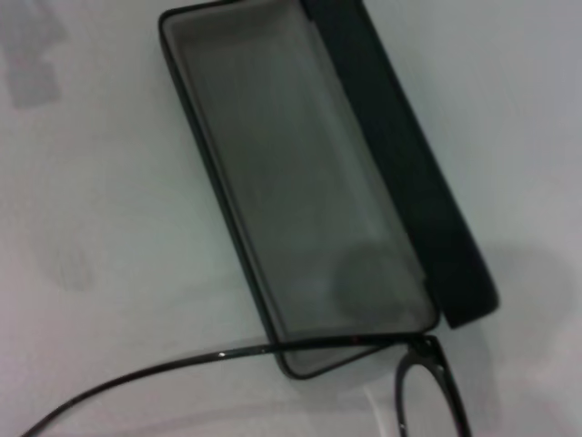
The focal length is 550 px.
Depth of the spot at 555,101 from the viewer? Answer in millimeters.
318
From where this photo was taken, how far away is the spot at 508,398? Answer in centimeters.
26.8
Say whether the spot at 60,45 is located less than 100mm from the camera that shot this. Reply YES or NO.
NO
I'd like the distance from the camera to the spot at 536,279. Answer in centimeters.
28.8
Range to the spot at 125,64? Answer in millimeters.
268
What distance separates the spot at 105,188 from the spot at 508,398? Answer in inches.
8.5
